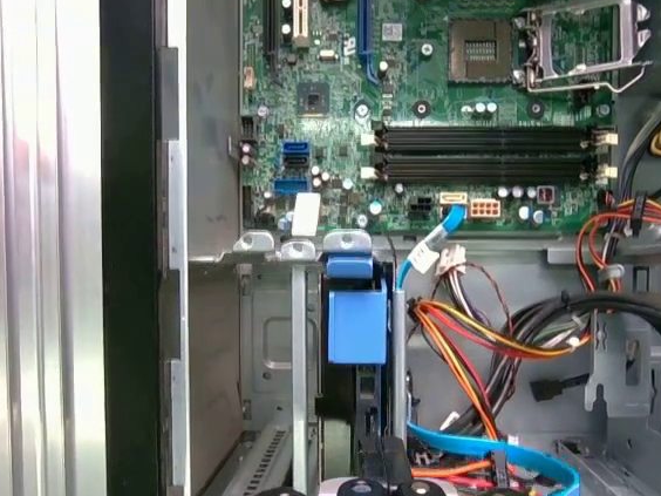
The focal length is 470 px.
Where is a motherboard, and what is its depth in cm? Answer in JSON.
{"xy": [393, 106], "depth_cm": 30.6}
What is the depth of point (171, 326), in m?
0.161
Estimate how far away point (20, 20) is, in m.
0.329
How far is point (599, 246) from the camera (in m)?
0.300
